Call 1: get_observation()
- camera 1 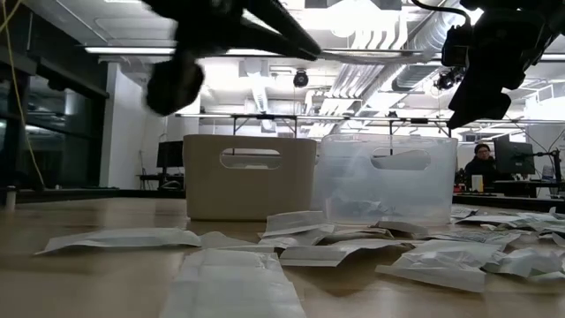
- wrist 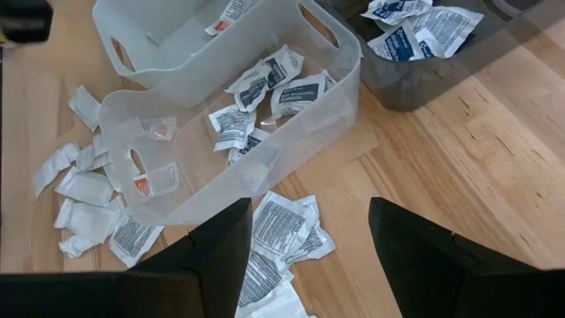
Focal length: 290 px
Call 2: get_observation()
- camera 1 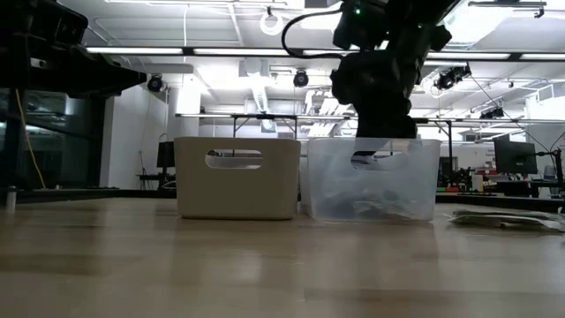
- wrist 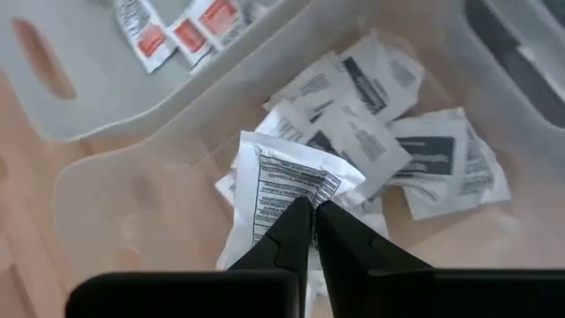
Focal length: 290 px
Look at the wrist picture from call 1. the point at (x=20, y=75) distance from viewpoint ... 0.462 m.
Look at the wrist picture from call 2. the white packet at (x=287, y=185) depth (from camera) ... 0.110 m.
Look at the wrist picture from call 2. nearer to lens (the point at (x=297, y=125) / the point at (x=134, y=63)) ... The point at (x=297, y=125).
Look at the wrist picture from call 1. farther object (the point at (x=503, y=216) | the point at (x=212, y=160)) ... The point at (x=212, y=160).
